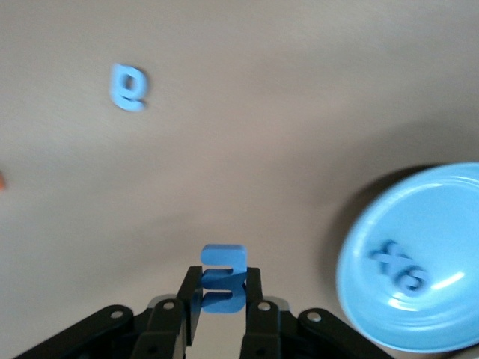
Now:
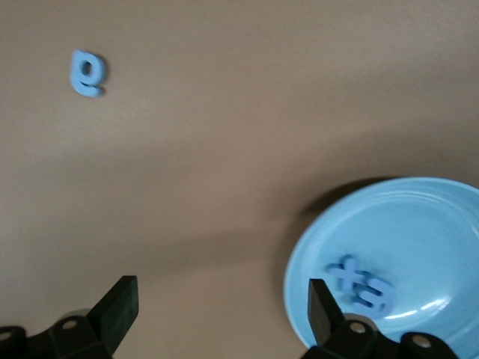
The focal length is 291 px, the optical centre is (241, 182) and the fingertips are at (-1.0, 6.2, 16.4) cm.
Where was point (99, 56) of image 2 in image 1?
[140, 69]
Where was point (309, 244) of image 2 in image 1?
[357, 234]
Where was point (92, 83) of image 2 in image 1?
[135, 97]
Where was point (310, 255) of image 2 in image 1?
[356, 244]
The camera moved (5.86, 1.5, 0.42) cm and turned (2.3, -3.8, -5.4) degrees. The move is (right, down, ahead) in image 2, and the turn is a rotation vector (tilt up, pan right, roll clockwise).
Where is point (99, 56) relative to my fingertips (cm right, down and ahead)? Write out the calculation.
Same point in image 1: (140, 69)
Lens distortion: small
With the camera's turn undone = (140, 69) rotated by (-2.3, 3.8, 5.4) degrees = (173, 76)
Disparity in x = 173 - 99 = 74 px
Pixels from centre = 173 - 241 = -68 px
Depth = (focal length * move right - pixels from centre * move ahead) / disparity = (291 * 5.86 - (-68) * 0.42) / 74 = (1705.26 - (-28.56)) / 74 = 1733.82 / 74 = 23.4 cm
Right of the camera ~ -11.7 cm
Down from the camera ~ -10.3 cm
From the fingertips = (right, down, depth) - fingertips = (-11.7, -10.3, 23.4) - (-1.0, 6.2, 16.4) = (-10.7, -16.5, 7.0) cm
Would the fingertips close on that exact spot? no
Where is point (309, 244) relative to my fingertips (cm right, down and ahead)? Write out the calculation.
Same point in image 1: (357, 234)
Lens distortion: small
With the camera's turn undone = (357, 234) rotated by (-2.3, 3.8, 5.4) degrees = (375, 260)
Disparity in x = 375 - 309 = 66 px
Pixels from centre = 375 - 241 = 134 px
Depth = (focal length * move right - pixels from centre * move ahead) / disparity = (291 * 5.86 - 134 * 0.42) / 66 = (1705.26 - 56.28) / 66 = 1648.98 / 66 = 25.0 cm
Right of the camera = (x - centre x) * depth / focal length = (309 - 241) * 25.0 / 291 = 5.8 cm
Down from the camera = (y - centre y) * depth / focal length = (244 - 182) * 25.0 / 291 = 5.3 cm
From the fingertips = (right, down, depth) - fingertips = (5.8, 5.3, 25.0) - (-1.0, 6.2, 16.4) = (6.8, -0.9, 8.6) cm
Would the fingertips close on that exact spot? no
